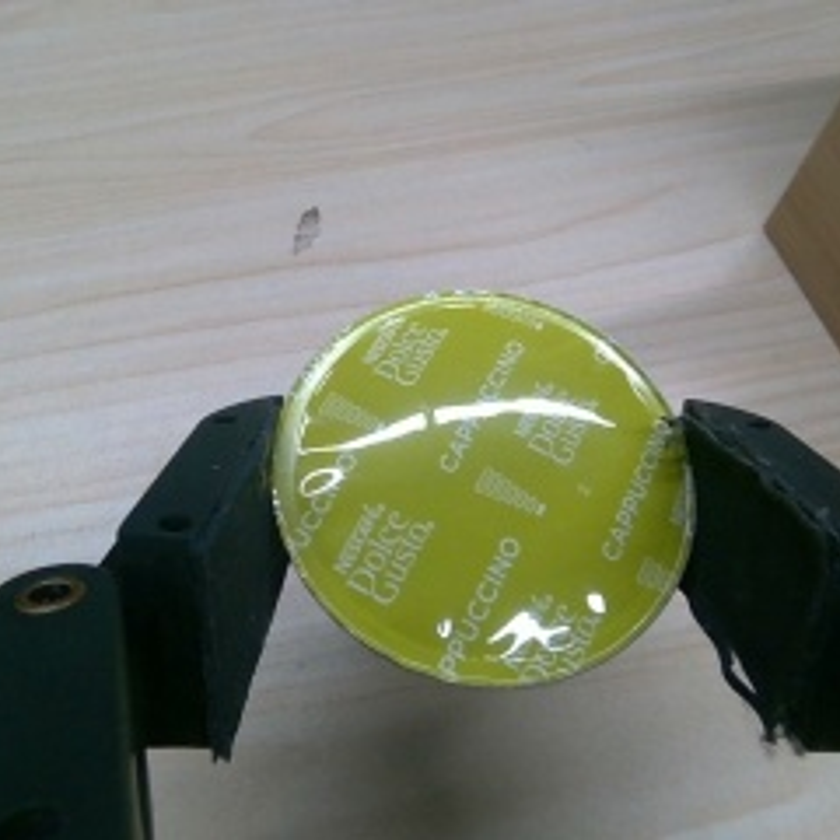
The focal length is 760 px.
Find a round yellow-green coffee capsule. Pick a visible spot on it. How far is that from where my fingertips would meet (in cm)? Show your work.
Where the fingertips would meet: pixel (484, 470), depth ≈ 11.4 cm
Round yellow-green coffee capsule: pixel (477, 467), depth ≈ 8.5 cm
Forward = object depth − fingertip depth = 8.5 − 11.4 = -2.9 cm
Right of the fingertips ≈ -0.3 cm
Down from the fingertips ≈ -0.2 cm
Distance = √(forward² + right² + down²) = √((-2.9)² + (-0.3)² + (-0.2)²) = 2.9 cm
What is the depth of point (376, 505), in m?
0.08
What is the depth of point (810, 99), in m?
0.23
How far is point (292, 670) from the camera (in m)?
0.14
